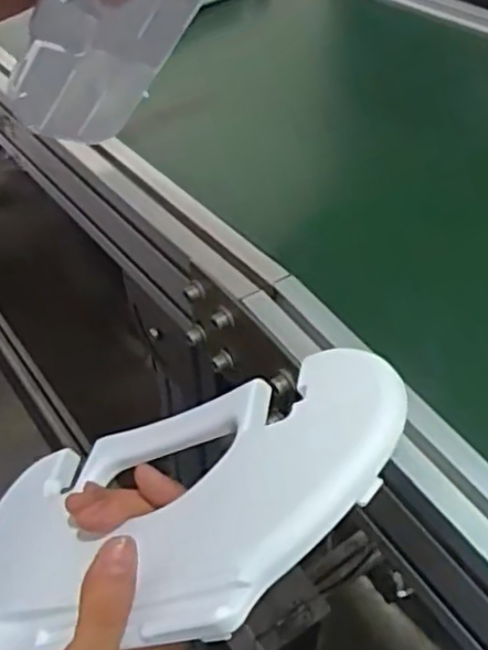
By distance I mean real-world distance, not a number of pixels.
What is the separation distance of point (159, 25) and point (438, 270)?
33.2 centimetres

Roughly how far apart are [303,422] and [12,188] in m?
2.20

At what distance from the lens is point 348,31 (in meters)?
0.77

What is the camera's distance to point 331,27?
2.556ft

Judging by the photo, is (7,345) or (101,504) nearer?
(101,504)

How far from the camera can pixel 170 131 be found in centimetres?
61.7

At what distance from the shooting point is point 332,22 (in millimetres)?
787

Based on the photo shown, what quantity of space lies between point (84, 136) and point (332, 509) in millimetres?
382

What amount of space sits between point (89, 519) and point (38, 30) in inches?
11.93

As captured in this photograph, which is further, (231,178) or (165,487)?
(231,178)

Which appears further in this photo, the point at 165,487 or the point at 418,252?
the point at 418,252

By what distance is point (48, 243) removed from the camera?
2.17 metres

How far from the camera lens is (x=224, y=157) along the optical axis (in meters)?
0.63

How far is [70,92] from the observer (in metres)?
0.49

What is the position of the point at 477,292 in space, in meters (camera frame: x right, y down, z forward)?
(0.217, -0.030, 0.657)

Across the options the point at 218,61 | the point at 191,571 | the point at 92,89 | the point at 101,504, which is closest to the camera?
the point at 191,571

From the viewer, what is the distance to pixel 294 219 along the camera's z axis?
0.63m

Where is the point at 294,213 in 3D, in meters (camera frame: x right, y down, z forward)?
(0.045, -0.100, 0.633)

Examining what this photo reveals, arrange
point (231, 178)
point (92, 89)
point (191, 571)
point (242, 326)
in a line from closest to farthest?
point (191, 571) → point (242, 326) → point (92, 89) → point (231, 178)

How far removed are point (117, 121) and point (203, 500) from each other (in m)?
0.36

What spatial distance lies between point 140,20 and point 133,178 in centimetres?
11.2

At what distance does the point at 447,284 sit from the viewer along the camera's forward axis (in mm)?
659

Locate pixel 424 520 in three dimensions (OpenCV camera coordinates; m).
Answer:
(0.087, 0.094, 0.340)
